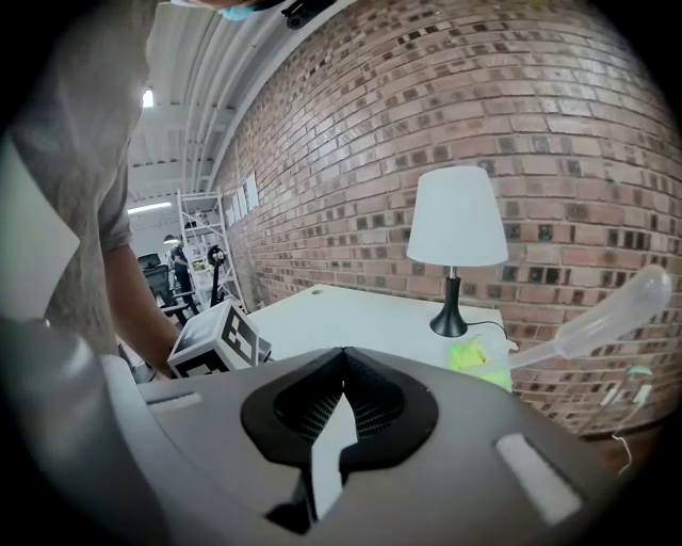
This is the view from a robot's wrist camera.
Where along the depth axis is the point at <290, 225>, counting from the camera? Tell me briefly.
Roughly 94.4 centimeters from the viewpoint.
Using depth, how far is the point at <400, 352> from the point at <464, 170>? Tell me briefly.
I'd say 37.3 centimeters.
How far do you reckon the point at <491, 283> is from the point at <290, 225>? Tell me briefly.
That's roughly 100.5 centimeters.
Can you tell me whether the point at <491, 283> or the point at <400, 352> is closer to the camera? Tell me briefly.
The point at <400, 352> sits closer.
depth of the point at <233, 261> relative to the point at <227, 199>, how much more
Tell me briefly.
It's 39.9 centimeters deeper.
